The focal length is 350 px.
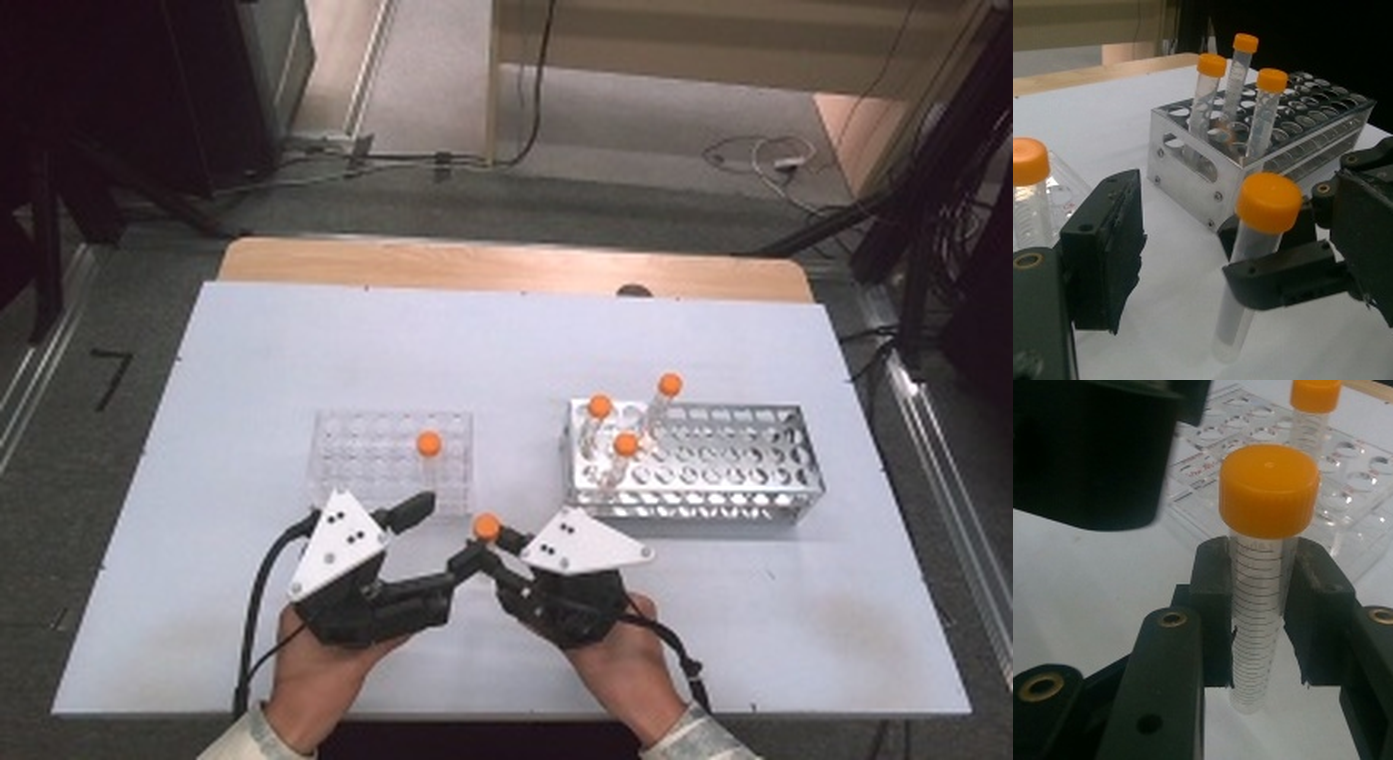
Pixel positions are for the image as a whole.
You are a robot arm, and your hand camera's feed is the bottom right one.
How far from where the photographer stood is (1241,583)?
0.08 meters

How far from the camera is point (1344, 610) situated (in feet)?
0.24

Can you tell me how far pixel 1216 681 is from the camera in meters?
0.08

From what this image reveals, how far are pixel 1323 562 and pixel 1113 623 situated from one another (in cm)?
15.8

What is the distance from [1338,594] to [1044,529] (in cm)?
25.5

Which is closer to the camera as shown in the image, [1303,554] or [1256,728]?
[1303,554]

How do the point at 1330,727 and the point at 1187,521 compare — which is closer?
the point at 1330,727

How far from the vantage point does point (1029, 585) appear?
23.7 cm

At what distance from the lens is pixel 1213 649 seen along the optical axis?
2.97 inches

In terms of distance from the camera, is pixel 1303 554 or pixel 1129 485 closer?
pixel 1129 485

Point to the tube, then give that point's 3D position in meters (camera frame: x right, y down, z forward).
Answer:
(1262, 577), at (0.013, 0.002, 0.073)

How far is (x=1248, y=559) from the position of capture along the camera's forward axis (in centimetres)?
7.1

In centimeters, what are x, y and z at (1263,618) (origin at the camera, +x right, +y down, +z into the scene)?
(1.5, 1.2, 8.3)

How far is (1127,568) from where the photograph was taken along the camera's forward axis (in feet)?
0.79

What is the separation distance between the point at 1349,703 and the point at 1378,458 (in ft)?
0.55

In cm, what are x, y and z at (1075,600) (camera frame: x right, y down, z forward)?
(-8.0, 2.0, 22.5)

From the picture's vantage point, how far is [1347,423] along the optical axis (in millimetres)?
365

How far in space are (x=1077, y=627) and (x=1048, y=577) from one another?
0.05 meters
